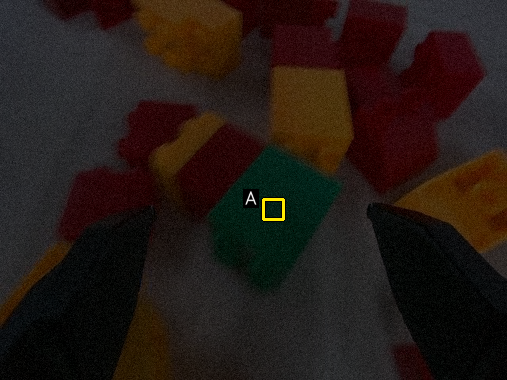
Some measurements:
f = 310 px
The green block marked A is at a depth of 99 millimetres.
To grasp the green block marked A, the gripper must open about 30 millimetres.
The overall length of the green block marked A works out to 45 millimetres.
